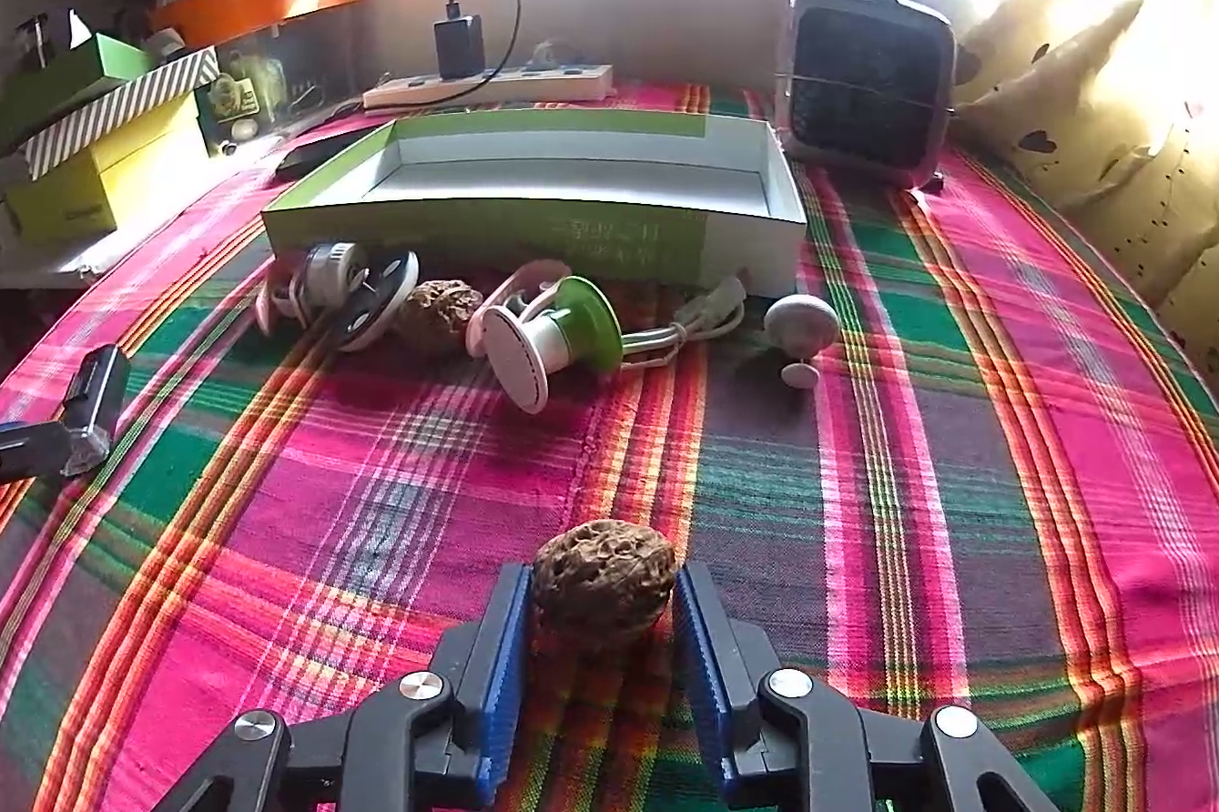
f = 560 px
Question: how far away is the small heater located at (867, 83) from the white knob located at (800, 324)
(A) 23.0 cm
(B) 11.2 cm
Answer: A

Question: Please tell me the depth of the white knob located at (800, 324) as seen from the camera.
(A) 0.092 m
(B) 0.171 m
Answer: B

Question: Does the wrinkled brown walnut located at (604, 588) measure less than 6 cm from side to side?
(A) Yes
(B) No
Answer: A

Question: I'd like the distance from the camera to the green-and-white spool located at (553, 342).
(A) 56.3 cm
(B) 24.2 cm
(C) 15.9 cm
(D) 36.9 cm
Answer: C

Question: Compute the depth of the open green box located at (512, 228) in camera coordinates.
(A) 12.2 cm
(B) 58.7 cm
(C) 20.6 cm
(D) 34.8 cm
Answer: C

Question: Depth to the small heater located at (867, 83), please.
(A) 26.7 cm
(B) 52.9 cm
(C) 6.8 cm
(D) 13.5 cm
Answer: A

